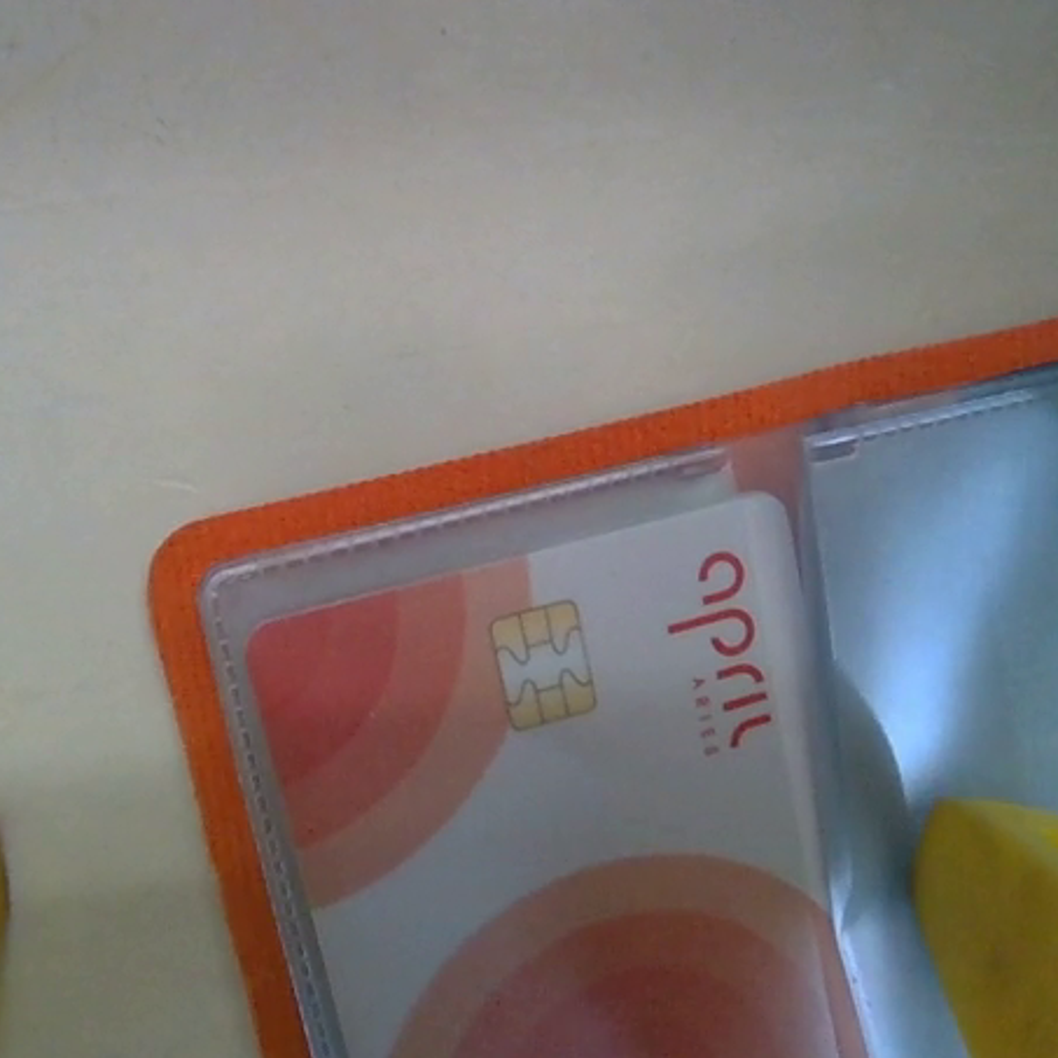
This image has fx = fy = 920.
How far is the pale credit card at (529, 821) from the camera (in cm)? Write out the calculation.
Physical size: about 5.5 cm
Endpoints: (298, 855), (809, 781)
Size in the image = sqrt((809 - 298)^2 + (855 - 781)^2) = 516 px
Depth = focal length * physical size / size in the image = 920 * 5.5 / 516 = 9.8 cm
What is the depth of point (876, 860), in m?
0.098
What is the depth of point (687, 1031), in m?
0.098
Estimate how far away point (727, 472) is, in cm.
9.7
